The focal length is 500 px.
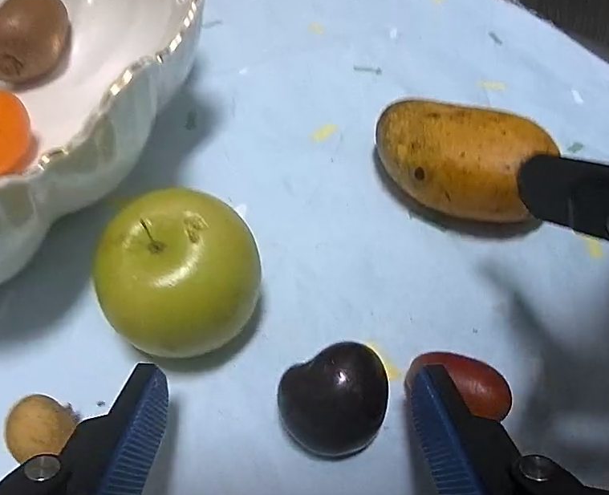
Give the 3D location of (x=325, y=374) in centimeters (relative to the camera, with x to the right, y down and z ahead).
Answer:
(0.5, 3.0, 11.6)

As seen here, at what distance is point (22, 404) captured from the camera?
0.116 meters

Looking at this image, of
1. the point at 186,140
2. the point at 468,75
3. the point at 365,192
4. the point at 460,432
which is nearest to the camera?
the point at 460,432

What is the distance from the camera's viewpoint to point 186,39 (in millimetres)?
168

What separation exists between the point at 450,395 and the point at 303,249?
0.084m

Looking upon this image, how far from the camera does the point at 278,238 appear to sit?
0.577ft

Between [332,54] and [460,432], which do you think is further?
[332,54]

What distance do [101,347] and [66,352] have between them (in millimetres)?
13

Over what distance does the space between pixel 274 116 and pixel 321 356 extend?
0.456 feet

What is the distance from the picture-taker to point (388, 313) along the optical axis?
15.3 centimetres

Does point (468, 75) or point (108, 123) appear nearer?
point (108, 123)

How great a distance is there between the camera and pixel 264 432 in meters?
0.129

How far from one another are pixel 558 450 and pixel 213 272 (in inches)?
4.26

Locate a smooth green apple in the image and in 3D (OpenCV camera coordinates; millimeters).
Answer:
(176, 269), at (-32, 5, 122)

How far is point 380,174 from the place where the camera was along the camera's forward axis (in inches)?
7.72

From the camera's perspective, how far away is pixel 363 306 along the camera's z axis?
15.6 cm

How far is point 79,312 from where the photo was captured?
157 mm

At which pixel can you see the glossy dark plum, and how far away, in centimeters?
(333, 397), 11.4 centimeters

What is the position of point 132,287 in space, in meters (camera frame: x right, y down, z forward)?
(-0.043, 0.010, 0.120)
